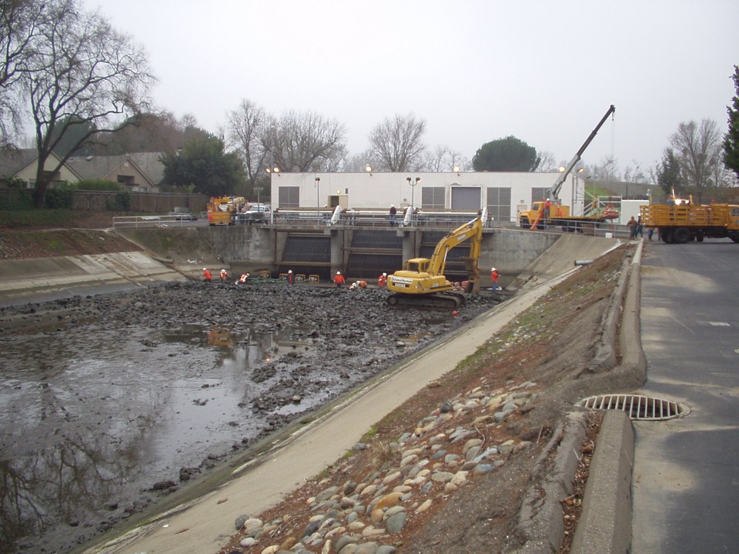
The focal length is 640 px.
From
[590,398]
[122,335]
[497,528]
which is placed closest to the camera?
[497,528]

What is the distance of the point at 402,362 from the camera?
19375mm

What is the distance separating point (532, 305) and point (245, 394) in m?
11.4

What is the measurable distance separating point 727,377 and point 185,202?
6146 centimetres

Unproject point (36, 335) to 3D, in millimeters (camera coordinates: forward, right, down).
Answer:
(24266, -12567, 2223)

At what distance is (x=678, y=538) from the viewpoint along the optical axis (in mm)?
4953

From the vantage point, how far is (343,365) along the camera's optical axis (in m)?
19.6

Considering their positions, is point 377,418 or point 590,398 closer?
point 590,398

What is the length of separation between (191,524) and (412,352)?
13.6m

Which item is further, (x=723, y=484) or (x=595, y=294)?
(x=595, y=294)

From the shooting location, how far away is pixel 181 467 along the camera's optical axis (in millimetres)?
12156

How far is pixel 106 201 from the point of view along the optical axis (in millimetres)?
52750

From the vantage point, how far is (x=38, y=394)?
16.8 m

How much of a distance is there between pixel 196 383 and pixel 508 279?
27.6 m

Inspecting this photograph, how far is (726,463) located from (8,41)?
138ft

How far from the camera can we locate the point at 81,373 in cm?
1880

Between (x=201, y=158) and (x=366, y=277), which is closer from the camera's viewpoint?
(x=366, y=277)

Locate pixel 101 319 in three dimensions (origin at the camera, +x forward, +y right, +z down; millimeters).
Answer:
(27656, -11508, 1838)

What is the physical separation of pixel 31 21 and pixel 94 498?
3649 centimetres

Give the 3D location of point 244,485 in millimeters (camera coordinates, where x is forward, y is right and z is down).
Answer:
(9844, -1915, 3188)

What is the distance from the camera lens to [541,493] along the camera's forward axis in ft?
17.3

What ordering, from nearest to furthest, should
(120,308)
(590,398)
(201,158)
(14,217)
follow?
(590,398), (120,308), (14,217), (201,158)

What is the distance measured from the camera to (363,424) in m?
11.5
